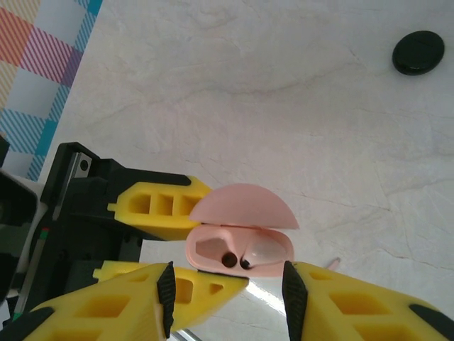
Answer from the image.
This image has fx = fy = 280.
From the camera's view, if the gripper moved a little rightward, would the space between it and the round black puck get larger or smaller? smaller
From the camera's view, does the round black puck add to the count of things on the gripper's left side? no
